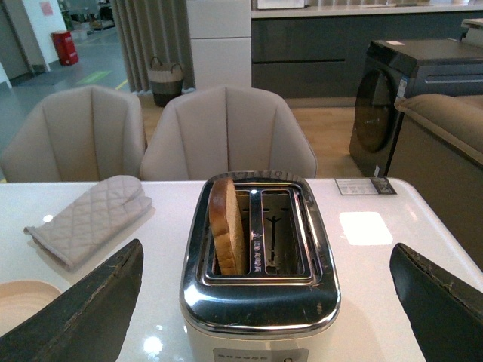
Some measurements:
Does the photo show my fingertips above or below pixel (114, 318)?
above
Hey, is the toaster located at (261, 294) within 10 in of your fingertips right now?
yes
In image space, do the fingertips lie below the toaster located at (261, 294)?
no
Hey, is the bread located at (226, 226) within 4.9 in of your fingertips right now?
no
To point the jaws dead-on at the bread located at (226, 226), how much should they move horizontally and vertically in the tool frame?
left: 1.0 in; down: 4.7 in
